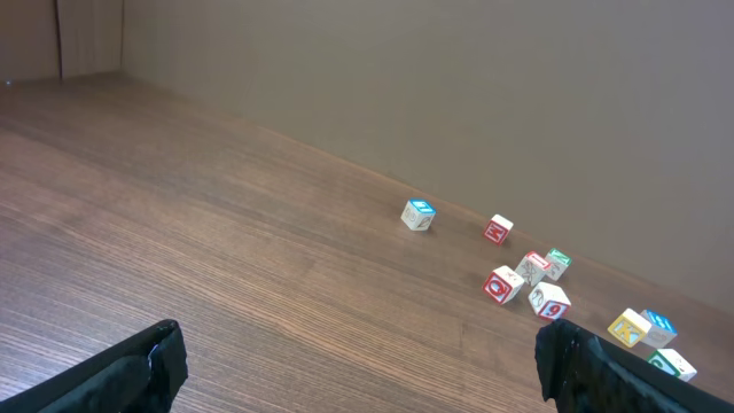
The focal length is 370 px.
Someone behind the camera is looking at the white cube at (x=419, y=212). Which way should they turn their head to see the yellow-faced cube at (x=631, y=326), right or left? right
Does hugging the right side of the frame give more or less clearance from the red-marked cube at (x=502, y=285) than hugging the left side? less
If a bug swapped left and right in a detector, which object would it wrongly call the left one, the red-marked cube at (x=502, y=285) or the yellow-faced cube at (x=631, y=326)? the yellow-faced cube
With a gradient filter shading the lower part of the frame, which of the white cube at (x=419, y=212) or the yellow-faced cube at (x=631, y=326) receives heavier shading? the yellow-faced cube
